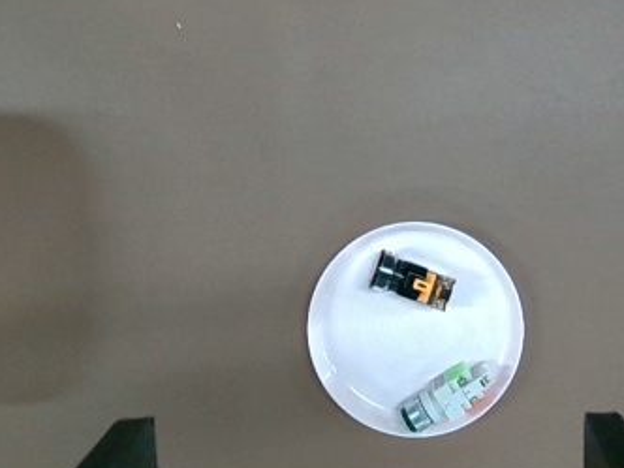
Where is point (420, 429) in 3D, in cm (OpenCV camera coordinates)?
(9.3, 16.5, 62.7)

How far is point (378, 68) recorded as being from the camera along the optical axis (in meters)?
0.629

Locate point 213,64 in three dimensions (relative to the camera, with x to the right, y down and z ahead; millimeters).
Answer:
(-86, -151, 652)

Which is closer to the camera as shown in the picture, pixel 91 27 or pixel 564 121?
pixel 564 121

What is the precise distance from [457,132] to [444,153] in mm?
22

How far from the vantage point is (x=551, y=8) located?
0.599 meters

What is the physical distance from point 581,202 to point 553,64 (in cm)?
12.3

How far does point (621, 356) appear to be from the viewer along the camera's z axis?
2.033ft

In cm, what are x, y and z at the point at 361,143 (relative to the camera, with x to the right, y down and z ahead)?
(4.5, -8.0, 63.8)

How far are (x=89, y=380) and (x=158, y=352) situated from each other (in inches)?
2.68

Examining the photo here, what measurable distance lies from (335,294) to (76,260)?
0.235 m

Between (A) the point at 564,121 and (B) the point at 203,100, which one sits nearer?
(A) the point at 564,121

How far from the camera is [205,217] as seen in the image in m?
0.667

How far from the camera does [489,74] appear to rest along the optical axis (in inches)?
24.15

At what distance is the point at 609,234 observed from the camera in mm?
611

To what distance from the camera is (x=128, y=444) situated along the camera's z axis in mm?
146

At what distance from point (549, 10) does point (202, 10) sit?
0.307m

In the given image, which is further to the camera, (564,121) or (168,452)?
(168,452)

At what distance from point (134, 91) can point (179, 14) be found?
0.079m

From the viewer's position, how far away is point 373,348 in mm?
651

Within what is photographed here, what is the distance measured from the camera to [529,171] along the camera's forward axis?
61.7cm
